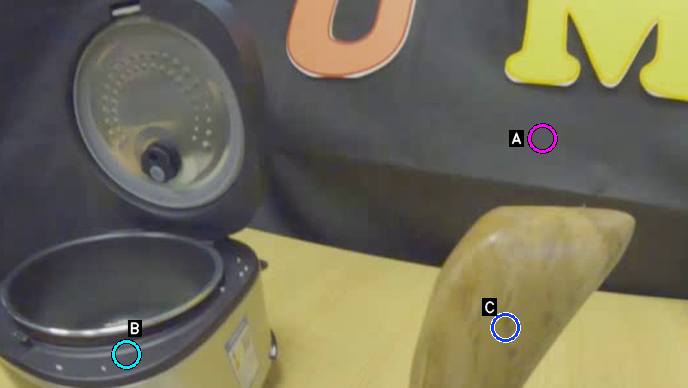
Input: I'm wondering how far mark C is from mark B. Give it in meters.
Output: roughly 0.244 m
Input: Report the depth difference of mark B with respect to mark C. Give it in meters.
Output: roughly 0.154 m
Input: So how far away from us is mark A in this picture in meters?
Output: roughly 0.584 m
